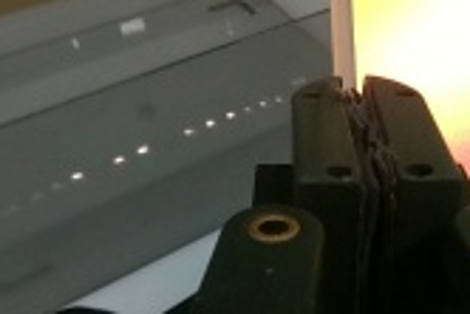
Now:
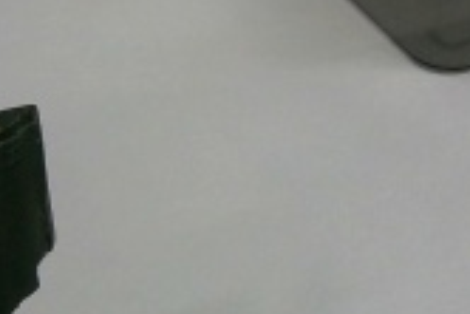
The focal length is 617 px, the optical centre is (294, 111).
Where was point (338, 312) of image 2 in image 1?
out of view
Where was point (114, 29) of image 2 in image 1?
out of view
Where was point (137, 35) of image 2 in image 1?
out of view
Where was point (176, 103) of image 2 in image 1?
out of view
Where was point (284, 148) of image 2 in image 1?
out of view
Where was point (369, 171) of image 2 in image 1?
out of view
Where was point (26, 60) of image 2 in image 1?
out of view
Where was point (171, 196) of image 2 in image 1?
out of view
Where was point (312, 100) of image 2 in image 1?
out of view
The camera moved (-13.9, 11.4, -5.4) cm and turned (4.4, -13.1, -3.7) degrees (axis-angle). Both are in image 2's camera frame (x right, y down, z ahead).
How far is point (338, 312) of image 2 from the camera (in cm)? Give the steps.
Same point in image 1: out of view, so can't triangulate
Estimated depth ≈ 19.5 cm
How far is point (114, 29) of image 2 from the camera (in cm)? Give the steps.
Same point in image 1: out of view, so can't triangulate
Estimated depth ≈ 33.4 cm
